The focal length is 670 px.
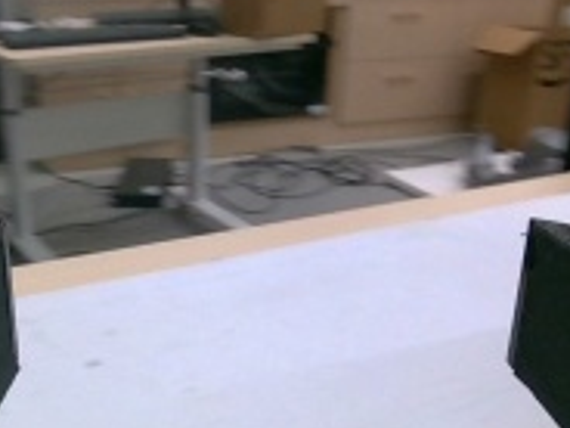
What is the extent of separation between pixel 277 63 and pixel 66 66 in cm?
167.0

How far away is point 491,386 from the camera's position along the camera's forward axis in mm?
372

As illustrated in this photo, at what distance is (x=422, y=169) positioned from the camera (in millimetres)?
2752

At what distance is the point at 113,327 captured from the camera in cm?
39.8

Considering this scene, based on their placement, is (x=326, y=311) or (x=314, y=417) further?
(x=326, y=311)

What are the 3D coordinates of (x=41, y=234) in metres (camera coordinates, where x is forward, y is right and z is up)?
(2.064, -0.776, -0.064)

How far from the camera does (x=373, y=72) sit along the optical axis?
3.110m

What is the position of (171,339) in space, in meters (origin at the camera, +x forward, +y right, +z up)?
(0.391, -0.067, -0.074)

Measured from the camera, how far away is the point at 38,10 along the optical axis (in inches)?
94.17

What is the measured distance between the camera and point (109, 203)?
233.8 centimetres

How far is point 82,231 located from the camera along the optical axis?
2.101m

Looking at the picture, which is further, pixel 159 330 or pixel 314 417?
pixel 159 330

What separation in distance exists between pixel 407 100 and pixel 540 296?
126.59 inches

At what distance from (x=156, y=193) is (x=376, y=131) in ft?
4.271

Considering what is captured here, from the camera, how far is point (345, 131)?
3154 millimetres

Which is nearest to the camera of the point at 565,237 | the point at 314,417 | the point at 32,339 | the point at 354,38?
the point at 565,237

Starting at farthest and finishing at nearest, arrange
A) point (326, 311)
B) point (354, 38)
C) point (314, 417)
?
point (354, 38) → point (326, 311) → point (314, 417)

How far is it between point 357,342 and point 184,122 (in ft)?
5.899

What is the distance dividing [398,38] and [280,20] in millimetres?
1553

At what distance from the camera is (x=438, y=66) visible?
3232 mm

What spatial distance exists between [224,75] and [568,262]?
9.234 feet

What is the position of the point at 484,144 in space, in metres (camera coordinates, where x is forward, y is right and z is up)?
(2.734, 0.762, 0.270)

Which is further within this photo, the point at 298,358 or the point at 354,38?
the point at 354,38
